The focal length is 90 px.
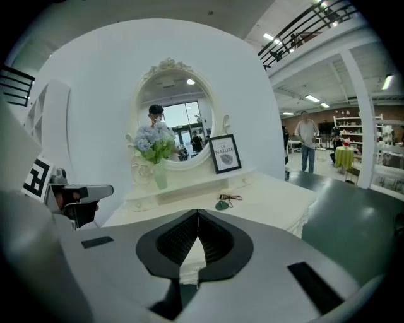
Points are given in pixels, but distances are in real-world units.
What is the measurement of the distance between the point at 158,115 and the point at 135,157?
27.7 centimetres

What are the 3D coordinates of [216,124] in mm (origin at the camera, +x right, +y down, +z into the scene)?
(88, -225, 546)

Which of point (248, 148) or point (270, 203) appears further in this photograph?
point (248, 148)

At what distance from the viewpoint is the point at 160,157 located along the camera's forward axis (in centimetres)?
42.7

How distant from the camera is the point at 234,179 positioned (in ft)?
1.579

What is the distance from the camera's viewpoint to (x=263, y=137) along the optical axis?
658 mm

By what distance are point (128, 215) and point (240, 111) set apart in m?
0.904

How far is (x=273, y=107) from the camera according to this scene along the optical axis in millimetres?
670

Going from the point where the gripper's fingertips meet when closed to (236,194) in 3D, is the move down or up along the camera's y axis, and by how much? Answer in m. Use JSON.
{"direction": "down", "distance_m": 0.102}

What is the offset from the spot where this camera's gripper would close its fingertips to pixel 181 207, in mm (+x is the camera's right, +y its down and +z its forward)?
(-90, 159, 313)

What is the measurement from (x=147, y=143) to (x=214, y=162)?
0.335 metres

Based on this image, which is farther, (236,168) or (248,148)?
(248,148)

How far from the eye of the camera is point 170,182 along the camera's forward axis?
0.534 m

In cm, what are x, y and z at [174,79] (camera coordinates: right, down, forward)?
(-17.2, -52.8, 48.8)

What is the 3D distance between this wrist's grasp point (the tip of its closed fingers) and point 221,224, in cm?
4.2

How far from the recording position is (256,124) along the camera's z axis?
2.043 ft

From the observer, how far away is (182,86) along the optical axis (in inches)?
20.07

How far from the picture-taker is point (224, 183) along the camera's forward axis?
21.29 inches

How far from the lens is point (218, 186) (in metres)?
0.558

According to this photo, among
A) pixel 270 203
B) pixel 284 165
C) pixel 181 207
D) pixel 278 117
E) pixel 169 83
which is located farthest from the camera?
pixel 284 165

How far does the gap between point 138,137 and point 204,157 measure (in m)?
0.349

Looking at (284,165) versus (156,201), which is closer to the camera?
(156,201)

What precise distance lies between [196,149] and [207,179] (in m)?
0.225

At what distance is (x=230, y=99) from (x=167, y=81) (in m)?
0.429

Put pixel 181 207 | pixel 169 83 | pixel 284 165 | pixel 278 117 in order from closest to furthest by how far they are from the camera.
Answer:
pixel 181 207 < pixel 169 83 < pixel 278 117 < pixel 284 165

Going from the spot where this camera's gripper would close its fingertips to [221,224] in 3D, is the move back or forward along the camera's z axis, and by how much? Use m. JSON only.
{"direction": "back", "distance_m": 0.035}

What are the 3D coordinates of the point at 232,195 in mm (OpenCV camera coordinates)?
(150, 159, 434)
